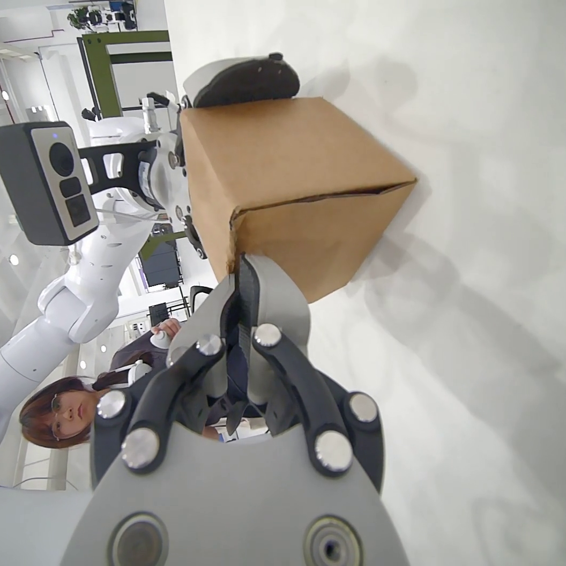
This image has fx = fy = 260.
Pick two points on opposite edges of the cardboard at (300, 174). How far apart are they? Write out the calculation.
Actual span ≈ 11.4 cm
Edges: (293, 99), (314, 300)
Span in pixels = √((314 − 293)² + (300 − 99)²) = 202 px
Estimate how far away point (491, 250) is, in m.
0.08
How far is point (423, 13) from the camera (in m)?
0.08
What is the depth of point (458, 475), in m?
0.12
